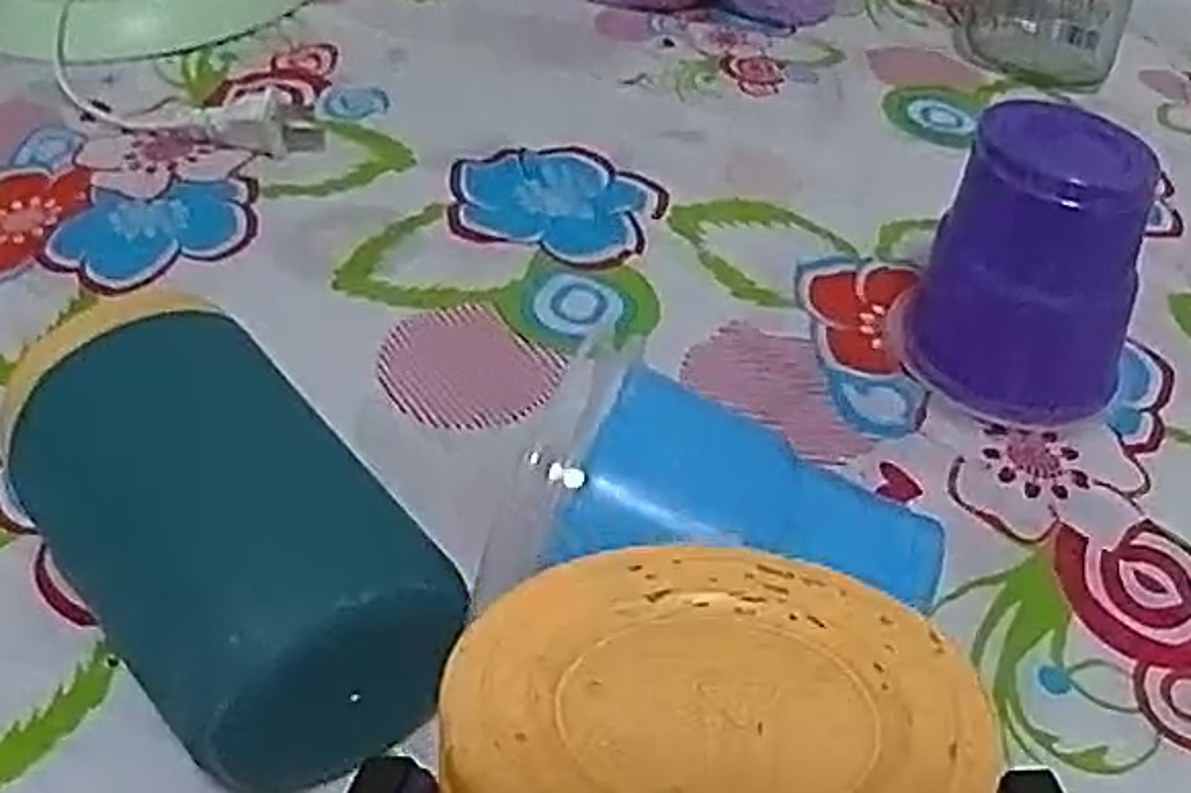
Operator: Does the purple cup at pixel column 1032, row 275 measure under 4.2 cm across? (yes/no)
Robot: no
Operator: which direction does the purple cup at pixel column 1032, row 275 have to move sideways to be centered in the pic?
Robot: left
